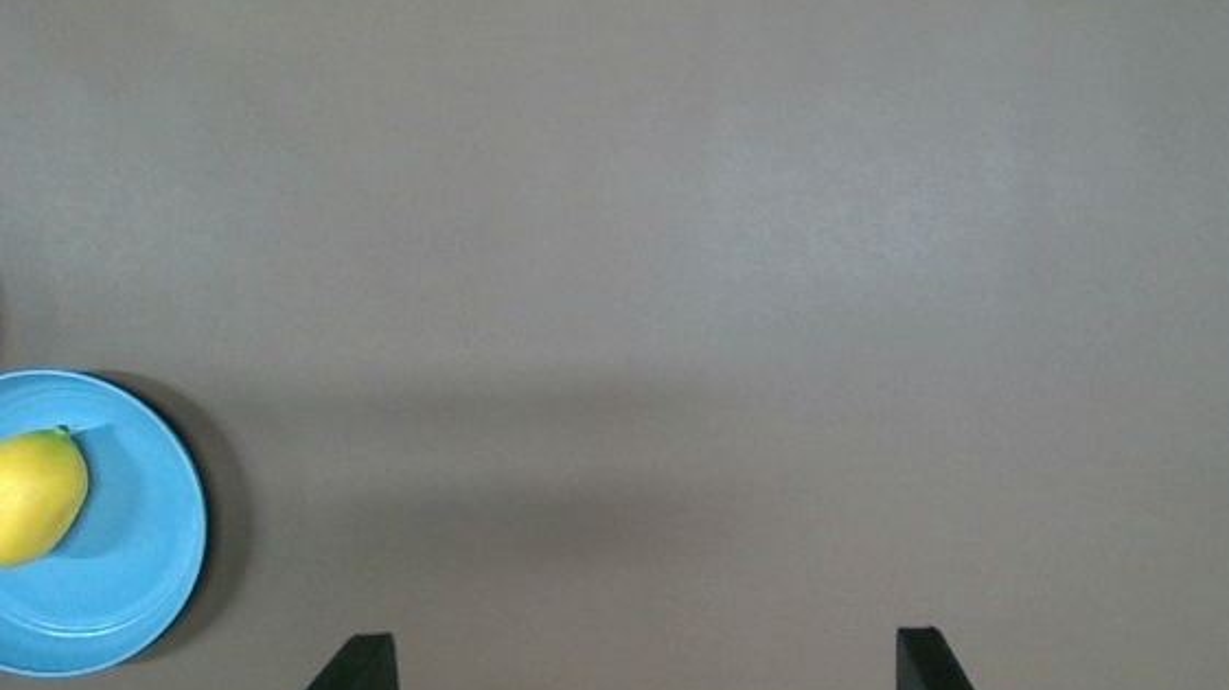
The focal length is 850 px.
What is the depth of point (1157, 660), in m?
0.560
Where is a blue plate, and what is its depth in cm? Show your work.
Pixel: (132, 550)
Edges: (104, 382), (104, 667)
Apparent span = 667 − 382 = 285 px
Actual span ≈ 18.4 cm
Depth = focal length × actual span ÷ apparent span = 850 × 18.4 ÷ 285 = 54.9 cm
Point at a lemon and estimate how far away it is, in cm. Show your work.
Pixel: (33, 493)
Edges: (44, 432), (44, 553)
Apparent span = 553 − 432 = 121 px
Actual span ≈ 7.5 cm
Depth = focal length × actual span ÷ apparent span = 850 × 7.5 ÷ 121 = 52.7 cm
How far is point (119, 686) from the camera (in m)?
0.559
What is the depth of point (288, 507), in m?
0.554
